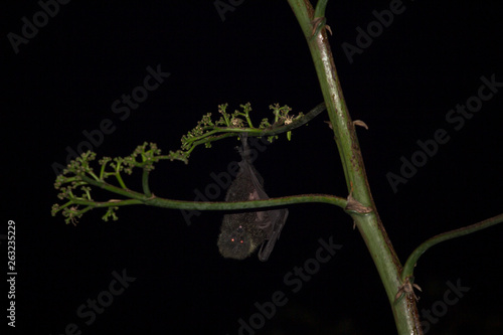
Question: How wide is the hanging bat, for grasping purposes? Report lengths in inches.
Answer: 3.7 inches

Question: What is the true length of the hanging bat, not its size in pixels? Report lengths in inches.
Answer: 7.1 inches

Question: Range to the hanging bat? Report lengths in inches.
Answer: 47.1 inches

